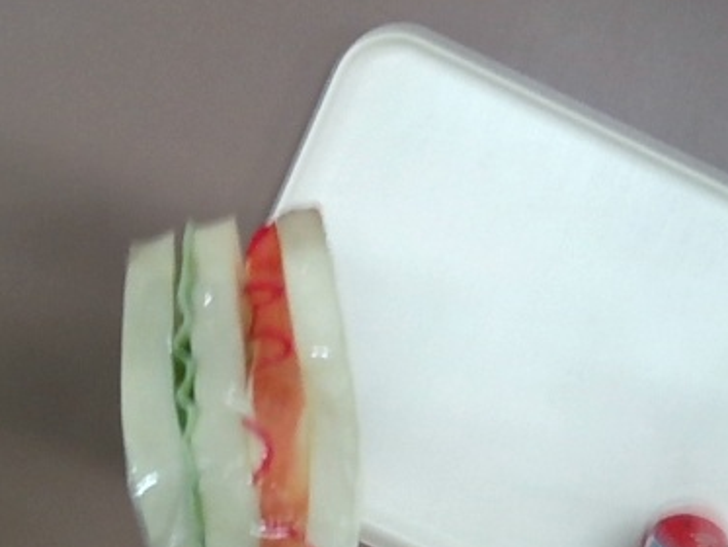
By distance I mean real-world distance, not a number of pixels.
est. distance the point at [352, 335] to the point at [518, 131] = 14 centimeters
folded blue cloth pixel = not in the image
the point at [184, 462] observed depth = 13 centimeters
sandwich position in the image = [239, 444]
